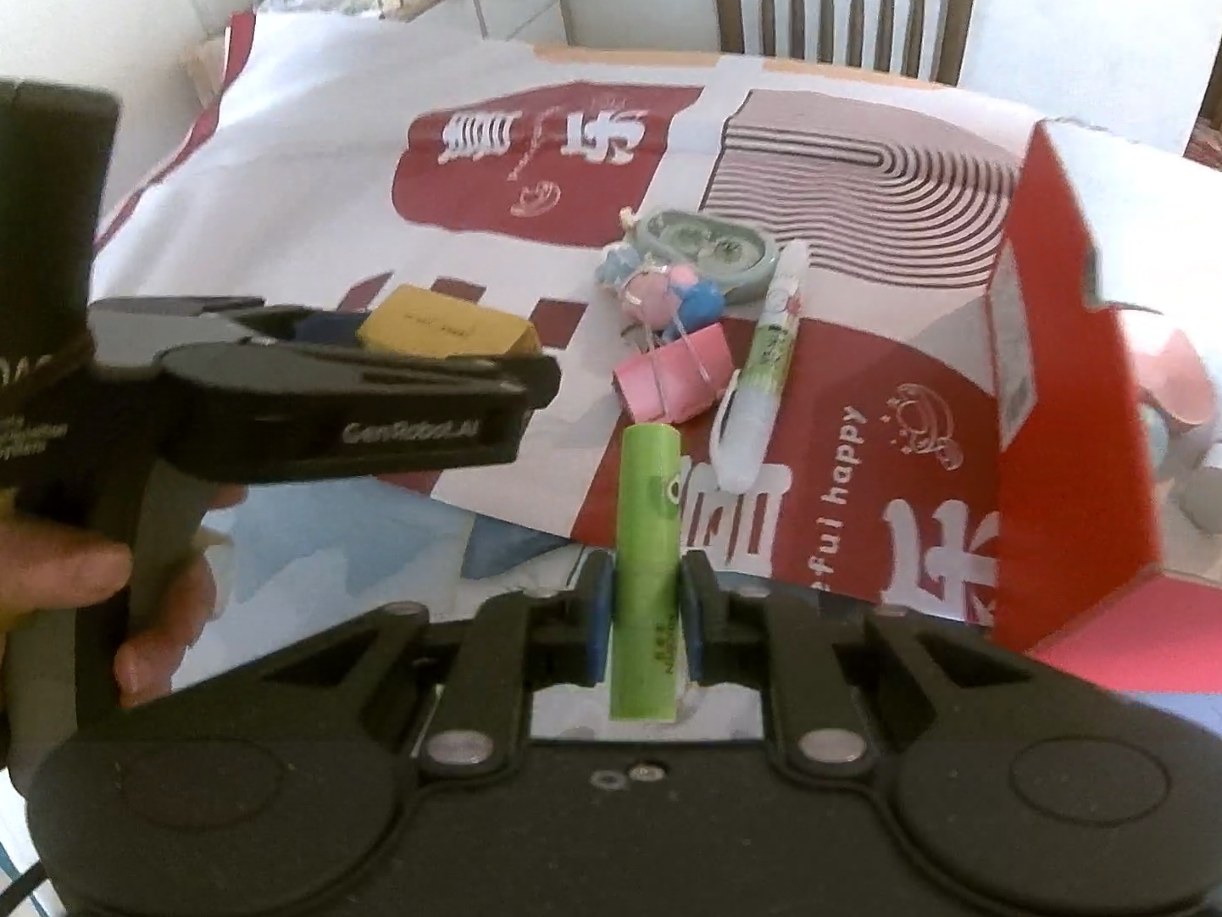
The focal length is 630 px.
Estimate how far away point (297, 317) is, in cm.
19.8
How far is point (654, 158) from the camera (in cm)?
38.8
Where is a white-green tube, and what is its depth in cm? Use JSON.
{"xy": [769, 366], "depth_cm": 25.8}
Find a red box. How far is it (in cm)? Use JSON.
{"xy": [1078, 383], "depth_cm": 16.7}
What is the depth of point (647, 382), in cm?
26.4
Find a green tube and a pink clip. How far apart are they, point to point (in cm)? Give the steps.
Green tube: pixel (650, 569), depth: about 12.7 cm
Pink clip: pixel (675, 375), depth: about 26.6 cm
Difference across the image: about 5.1 cm
Depth difference = 26.6 - 12.7 = 13.9 cm
Total distance = sqrt(difference across the image^2 + depth difference^2) = sqrt(5.1^2 + 13.9^2) = 14.8 cm
